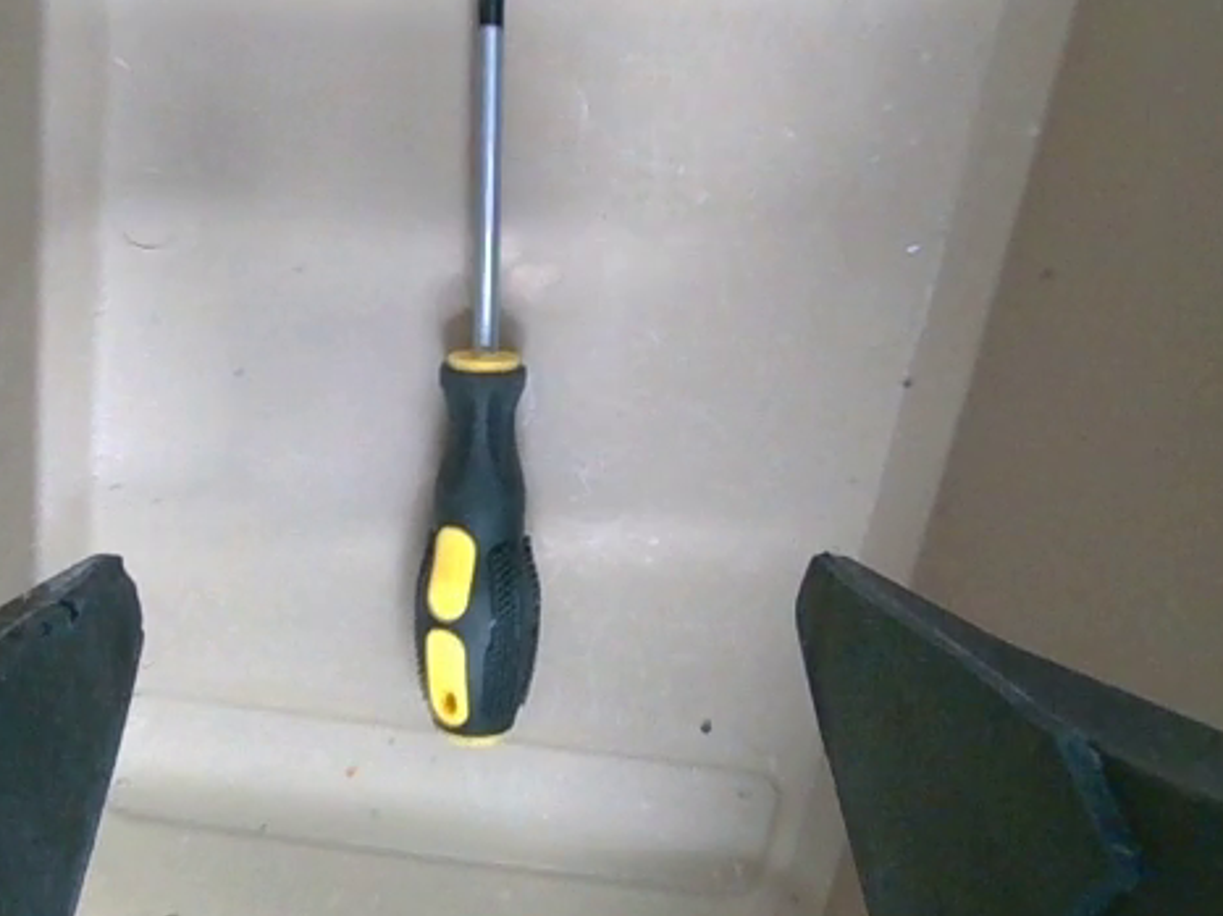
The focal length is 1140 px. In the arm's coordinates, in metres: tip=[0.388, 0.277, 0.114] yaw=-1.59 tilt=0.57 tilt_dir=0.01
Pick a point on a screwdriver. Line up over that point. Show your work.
Screwdriver: pixel (476, 573)
Where the gripper would land: (485, 404)
Gap right in the picture ≈ -0.002 m
Gap up in the picture ≈ -0.033 m
Picture right, in the arm's axes = (cos(yaw), sin(yaw)) = (cos(-1.59), sin(-1.59)) = (-0.019, -1.000)
Picture up, in the arm's axes = (-sin(yaw), cos(yaw)) = (1.000, -0.019)
Move = gap right * picture right + gap up * picture up = -0.002 * (-0.019, -1.000) + (-0.033) * (1.000, -0.019) = (-0.033, 0.003) m
Goal = tip + move = (0.388, 0.277) + (-0.033, 0.003) = (0.355, 0.280) m
Distance to move = sqrt((-0.033)^2 + 0.003^2) = 0.033 m
Lined up already (within 0.02 m)? 0.033 >= 0.02, so no
